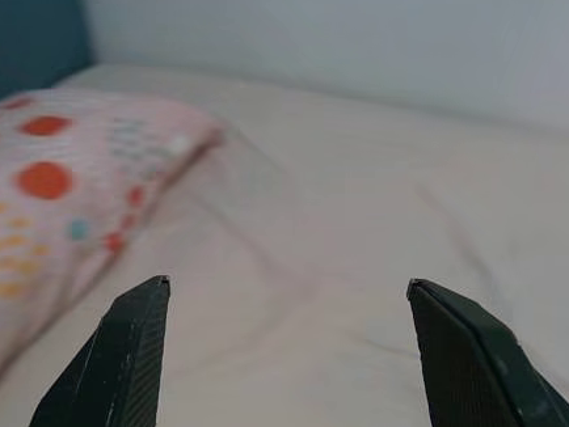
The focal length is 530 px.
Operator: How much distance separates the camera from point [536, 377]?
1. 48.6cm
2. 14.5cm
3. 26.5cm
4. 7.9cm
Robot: 4
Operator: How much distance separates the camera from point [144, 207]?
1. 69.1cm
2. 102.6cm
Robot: 1
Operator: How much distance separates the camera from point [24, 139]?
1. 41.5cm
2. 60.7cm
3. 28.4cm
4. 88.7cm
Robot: 2
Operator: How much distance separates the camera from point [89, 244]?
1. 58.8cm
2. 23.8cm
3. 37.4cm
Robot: 1
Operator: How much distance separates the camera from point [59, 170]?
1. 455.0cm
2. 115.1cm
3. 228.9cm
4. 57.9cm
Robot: 4
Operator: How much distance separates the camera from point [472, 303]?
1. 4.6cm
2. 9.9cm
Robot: 2
